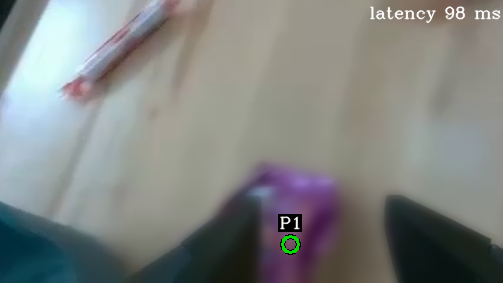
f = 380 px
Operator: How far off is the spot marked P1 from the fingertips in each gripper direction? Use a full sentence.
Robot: Along the gripper's own axes, the spot marked P1 is offset from the fingertips by 1.2 centimeters left, 4.0 centimeters down and 4.4 centimeters forward.
